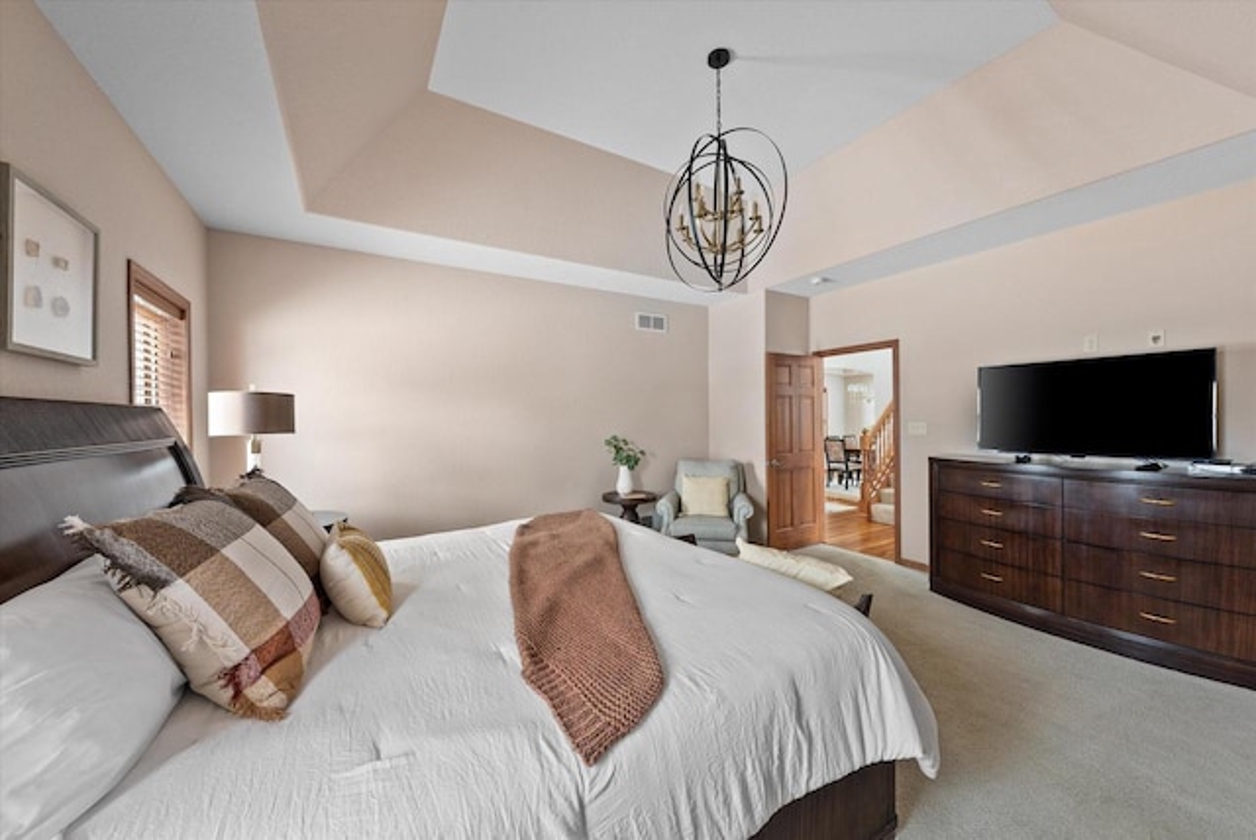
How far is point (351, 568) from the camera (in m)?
1.458
